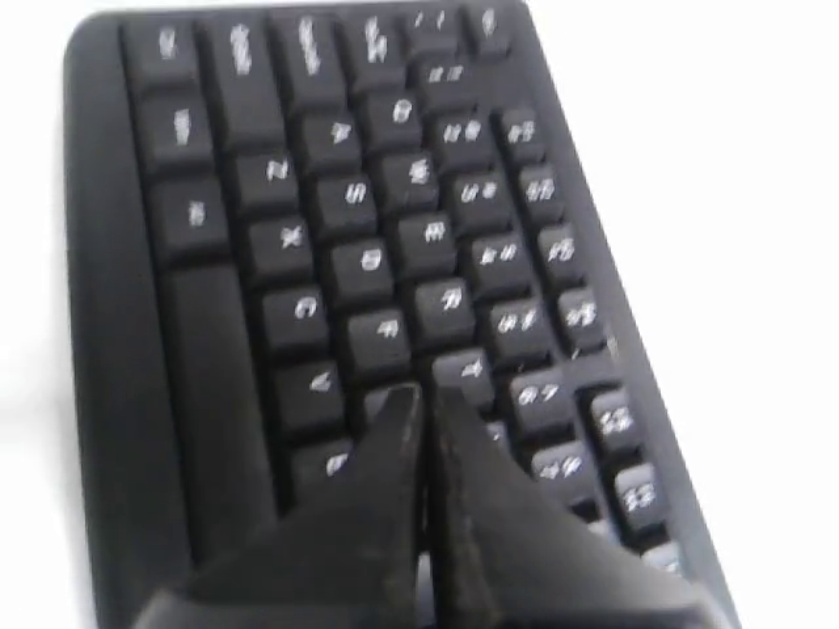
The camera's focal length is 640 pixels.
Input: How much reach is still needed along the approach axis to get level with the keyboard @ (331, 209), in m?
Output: 0.065 m.
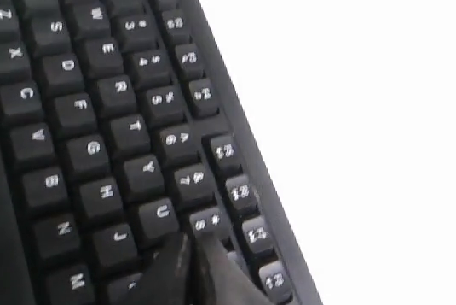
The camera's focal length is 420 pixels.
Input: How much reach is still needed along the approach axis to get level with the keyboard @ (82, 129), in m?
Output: 0.067 m.
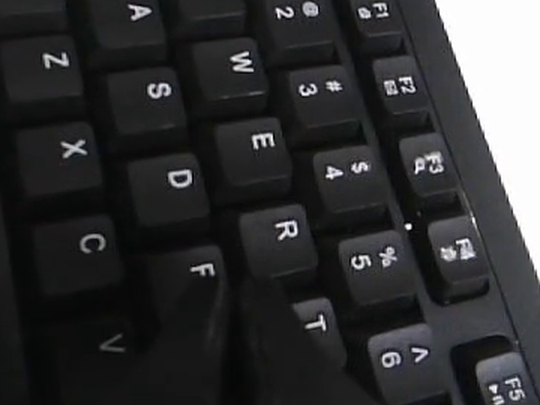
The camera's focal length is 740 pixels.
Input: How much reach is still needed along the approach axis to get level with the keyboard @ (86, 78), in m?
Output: 0.045 m.
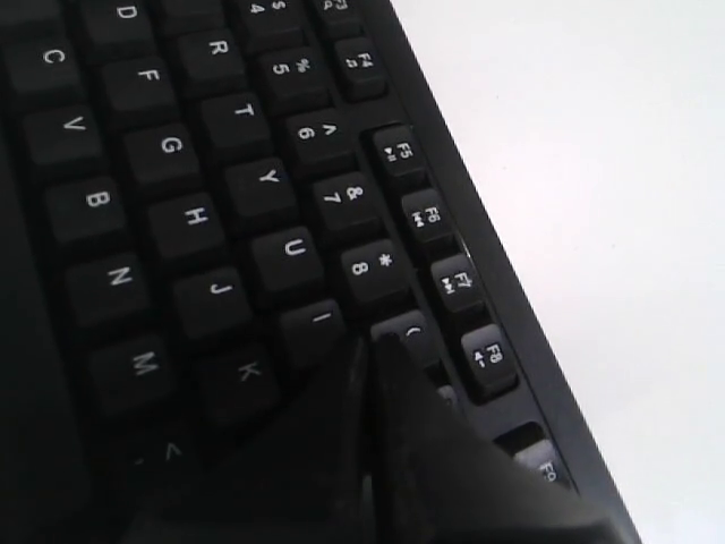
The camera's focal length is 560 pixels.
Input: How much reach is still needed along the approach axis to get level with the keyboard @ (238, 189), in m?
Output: 0.029 m.
